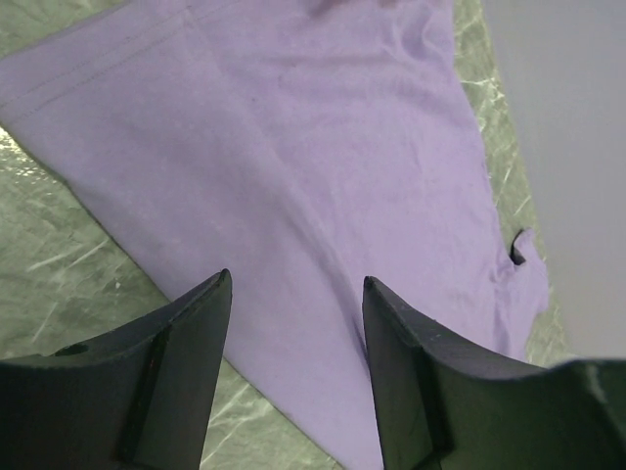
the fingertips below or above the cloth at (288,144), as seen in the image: below
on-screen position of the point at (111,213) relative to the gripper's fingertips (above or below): above
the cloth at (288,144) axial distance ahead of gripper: 5.2 inches
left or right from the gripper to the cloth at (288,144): left
